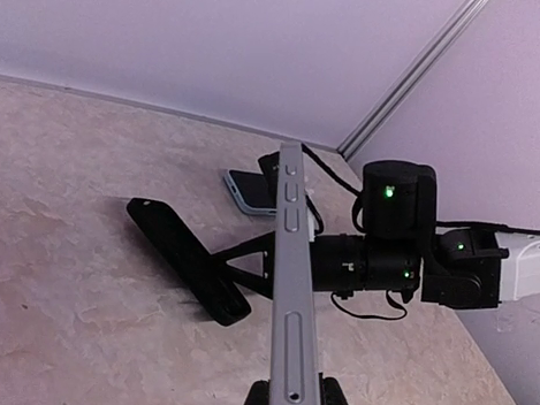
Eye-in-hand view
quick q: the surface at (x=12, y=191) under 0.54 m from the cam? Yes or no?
Yes.
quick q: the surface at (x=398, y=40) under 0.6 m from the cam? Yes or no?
No.
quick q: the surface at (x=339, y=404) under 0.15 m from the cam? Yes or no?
Yes.
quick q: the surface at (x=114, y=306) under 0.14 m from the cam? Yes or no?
No.
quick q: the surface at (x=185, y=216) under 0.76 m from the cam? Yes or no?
Yes.
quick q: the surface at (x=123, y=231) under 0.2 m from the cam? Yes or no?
No.
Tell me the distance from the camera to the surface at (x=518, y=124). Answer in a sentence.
The distance from the camera to the surface at (x=518, y=124) comes out to 0.688 m.
